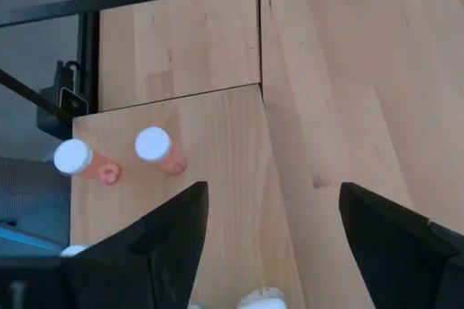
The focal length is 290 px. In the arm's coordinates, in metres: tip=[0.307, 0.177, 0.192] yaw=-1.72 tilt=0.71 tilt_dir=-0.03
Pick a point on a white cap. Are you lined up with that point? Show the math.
White cap: pixel (72, 156)
Spot straight below the gripper: (279, 227)
Gap right in the image ~ -0.155 m
Gap up in the image ~ 0.047 m
Image right, in the arm's axes = (cos(yaw), sin(yaw)) = (cos(-1.72), sin(-1.72)) = (-0.149, -0.989)
Image up, in the arm's axes = (-sin(yaw), cos(yaw)) = (0.989, -0.149)
Move = gap right * image right + gap up * image up = -0.155 * (-0.149, -0.989) + 0.047 * (0.989, -0.149) = (0.070, 0.146) m
Target = tip + move = (0.307, 0.177) + (0.070, 0.146) = (0.377, 0.323) m
Distance to move = sqrt(0.070**2 + 0.146**2) = 0.162 m
Lined up (within 0.02 m)? 0.162 >= 0.02, so no
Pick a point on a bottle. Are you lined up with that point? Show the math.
Bottle: pixel (156, 151)
Spot straight below the gripper: (279, 227)
Gap right in the image ~ -0.090 m
Gap up in the image ~ 0.050 m
Image right, in the arm's axes = (cos(yaw), sin(yaw)) = (cos(-1.72), sin(-1.72)) = (-0.149, -0.989)
Image up, in the arm's axes = (-sin(yaw), cos(yaw)) = (0.989, -0.149)
Move = gap right * image right + gap up * image up = -0.090 * (-0.149, -0.989) + 0.050 * (0.989, -0.149) = (0.063, 0.082) m
Target = tip + move = (0.307, 0.177) + (0.063, 0.082) = (0.370, 0.259) m
Distance to move = sqrt(0.063**2 + 0.082**2) = 0.103 m
Lined up (within 0.02 m)? 0.103 >= 0.02, so no
